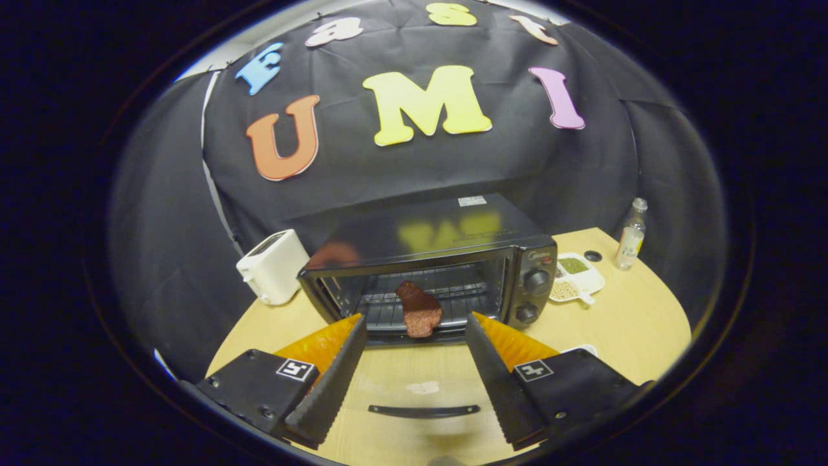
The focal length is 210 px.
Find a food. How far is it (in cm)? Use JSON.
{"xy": [418, 310], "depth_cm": 29.1}
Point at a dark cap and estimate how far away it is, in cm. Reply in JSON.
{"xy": [593, 255], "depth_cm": 38.6}
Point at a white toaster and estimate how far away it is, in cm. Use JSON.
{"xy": [272, 266], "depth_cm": 41.8}
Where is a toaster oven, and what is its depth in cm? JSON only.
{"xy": [447, 259], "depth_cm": 21.1}
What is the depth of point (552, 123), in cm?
46.8
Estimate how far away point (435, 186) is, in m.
0.577
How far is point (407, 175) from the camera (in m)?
0.568
